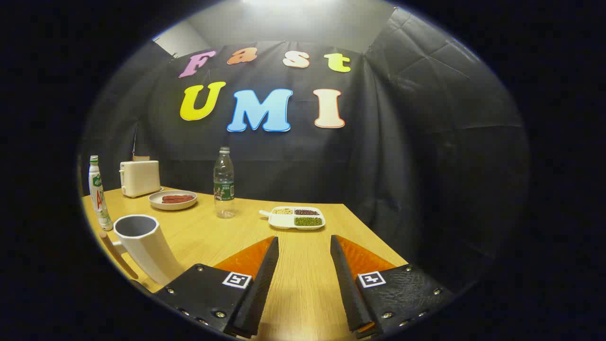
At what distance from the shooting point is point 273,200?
0.749 meters

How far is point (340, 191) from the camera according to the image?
2.585 ft

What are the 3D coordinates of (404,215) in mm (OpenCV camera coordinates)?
(424, 197, 569)

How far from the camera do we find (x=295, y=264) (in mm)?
230

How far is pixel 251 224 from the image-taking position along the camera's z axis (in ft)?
1.254

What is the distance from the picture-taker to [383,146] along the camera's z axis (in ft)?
2.204

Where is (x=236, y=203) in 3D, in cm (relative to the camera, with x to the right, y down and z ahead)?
(-28.0, 12.3, 56.0)

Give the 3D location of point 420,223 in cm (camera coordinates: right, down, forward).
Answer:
(47.9, 22.7, 50.1)

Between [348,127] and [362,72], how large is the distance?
45.1cm

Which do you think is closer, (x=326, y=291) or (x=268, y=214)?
(x=326, y=291)

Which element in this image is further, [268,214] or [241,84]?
[241,84]

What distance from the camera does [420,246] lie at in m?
0.473

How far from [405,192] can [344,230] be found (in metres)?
0.388

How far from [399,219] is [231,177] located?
692mm

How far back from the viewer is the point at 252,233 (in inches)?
13.10

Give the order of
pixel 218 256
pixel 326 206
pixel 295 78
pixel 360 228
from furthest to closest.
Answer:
pixel 295 78
pixel 326 206
pixel 360 228
pixel 218 256

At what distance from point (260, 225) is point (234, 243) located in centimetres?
11.6

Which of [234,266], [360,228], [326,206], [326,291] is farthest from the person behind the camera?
[326,206]

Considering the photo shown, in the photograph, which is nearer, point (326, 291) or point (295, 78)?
point (326, 291)

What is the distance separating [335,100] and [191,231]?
907mm

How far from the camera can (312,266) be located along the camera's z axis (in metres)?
0.227

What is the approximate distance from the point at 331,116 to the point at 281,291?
2.735ft

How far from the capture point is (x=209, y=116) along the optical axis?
67.3cm
